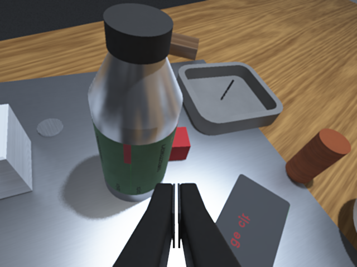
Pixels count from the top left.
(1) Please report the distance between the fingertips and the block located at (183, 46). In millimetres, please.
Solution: around 275 mm
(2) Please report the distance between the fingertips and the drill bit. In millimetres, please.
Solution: around 228 mm
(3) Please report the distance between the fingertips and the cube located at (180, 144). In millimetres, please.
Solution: around 103 mm
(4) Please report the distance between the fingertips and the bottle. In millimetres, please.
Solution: around 50 mm
